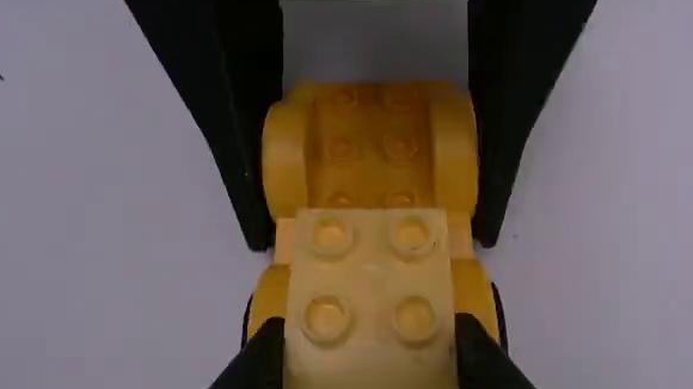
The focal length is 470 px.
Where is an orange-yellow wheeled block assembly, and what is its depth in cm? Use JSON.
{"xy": [369, 165], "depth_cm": 12.2}
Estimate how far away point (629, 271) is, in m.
0.134
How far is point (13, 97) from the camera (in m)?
0.173
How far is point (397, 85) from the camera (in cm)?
12.7
